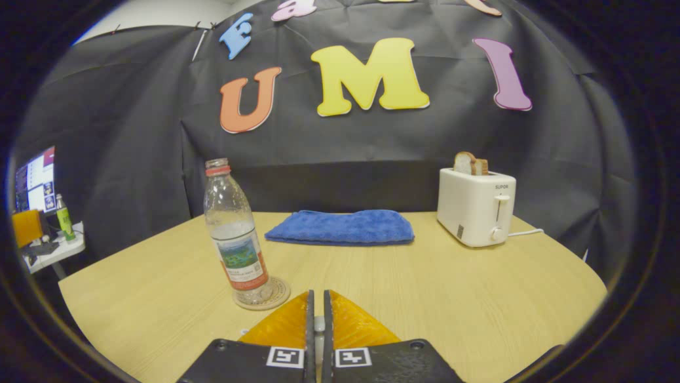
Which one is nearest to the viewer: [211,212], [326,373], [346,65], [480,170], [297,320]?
[326,373]

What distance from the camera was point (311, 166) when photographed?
2.365 ft

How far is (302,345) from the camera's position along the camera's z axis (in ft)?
0.234

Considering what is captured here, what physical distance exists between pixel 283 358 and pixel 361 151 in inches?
25.67

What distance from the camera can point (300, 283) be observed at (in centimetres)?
32.5

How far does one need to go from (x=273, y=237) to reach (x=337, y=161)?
13.20 inches

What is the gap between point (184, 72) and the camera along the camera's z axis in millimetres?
669

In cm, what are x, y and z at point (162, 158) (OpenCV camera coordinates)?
(-77.7, -19.8, 71.7)

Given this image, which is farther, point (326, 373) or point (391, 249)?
point (391, 249)

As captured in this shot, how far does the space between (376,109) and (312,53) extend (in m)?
0.348

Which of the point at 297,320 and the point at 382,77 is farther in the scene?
the point at 382,77

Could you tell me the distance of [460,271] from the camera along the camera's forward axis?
31.6 cm

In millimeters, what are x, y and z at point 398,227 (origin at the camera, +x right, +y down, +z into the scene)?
(140, 93, 491)

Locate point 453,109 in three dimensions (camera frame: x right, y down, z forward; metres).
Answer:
(0.343, -0.284, 0.541)

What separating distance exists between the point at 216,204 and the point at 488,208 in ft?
1.546

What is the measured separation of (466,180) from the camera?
399 mm

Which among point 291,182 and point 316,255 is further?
point 291,182

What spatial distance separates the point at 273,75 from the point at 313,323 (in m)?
0.874

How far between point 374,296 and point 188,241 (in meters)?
0.553

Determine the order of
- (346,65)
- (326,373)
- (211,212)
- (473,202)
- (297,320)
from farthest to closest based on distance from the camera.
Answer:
1. (346,65)
2. (473,202)
3. (211,212)
4. (297,320)
5. (326,373)

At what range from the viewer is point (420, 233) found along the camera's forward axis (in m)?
0.512

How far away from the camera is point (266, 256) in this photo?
0.436 metres

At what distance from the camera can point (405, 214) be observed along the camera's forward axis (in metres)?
0.674
